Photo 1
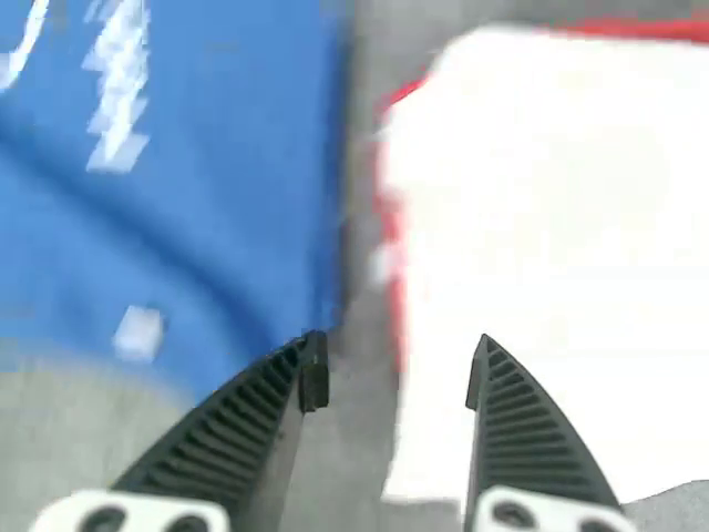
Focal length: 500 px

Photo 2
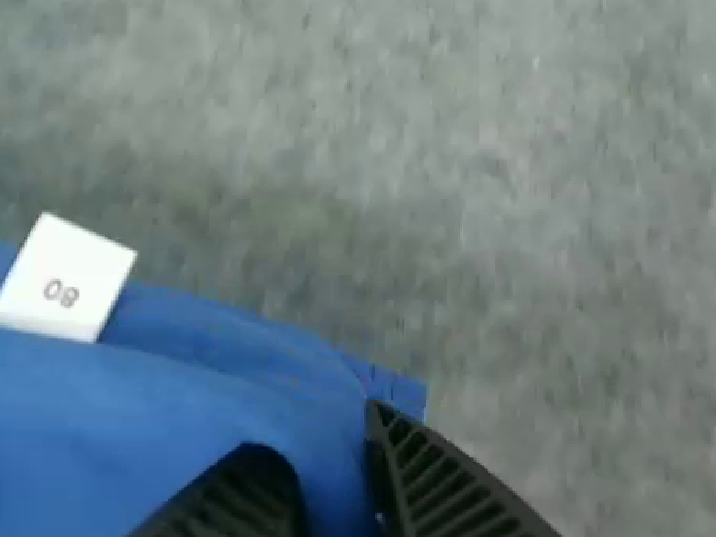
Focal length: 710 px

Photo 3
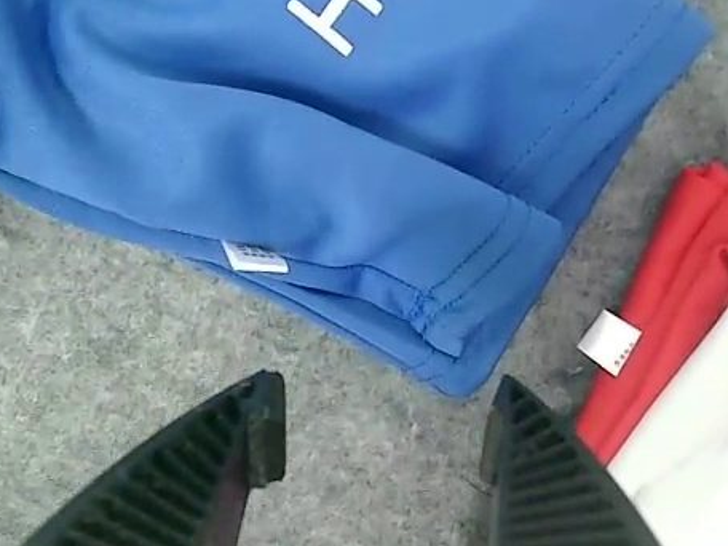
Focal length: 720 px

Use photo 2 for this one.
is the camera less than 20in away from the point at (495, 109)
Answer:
Yes
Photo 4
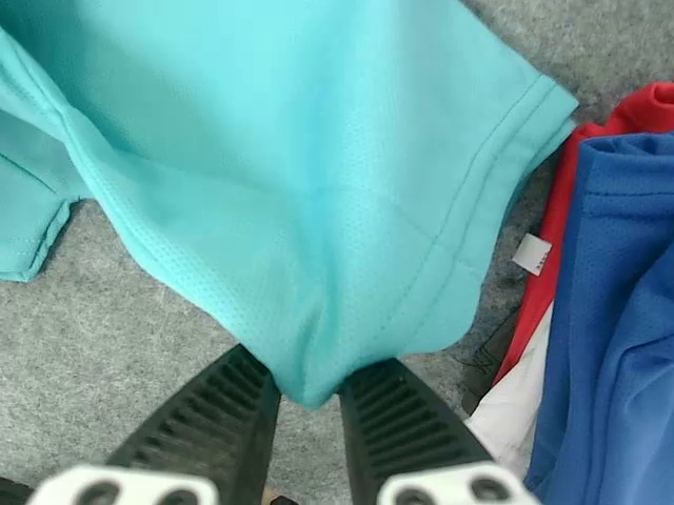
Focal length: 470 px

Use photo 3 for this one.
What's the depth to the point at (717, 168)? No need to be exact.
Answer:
8in
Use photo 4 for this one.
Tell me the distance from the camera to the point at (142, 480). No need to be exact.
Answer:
3in
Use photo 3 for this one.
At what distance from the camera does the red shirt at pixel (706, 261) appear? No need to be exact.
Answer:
8in
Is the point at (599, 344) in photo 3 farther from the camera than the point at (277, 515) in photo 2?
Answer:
Yes
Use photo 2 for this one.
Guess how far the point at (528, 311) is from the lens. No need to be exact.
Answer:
8in
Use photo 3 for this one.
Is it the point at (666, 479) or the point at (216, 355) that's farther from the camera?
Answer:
The point at (216, 355)
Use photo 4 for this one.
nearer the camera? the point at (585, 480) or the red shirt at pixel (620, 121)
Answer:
The point at (585, 480)
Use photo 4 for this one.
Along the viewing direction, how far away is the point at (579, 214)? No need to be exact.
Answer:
6in
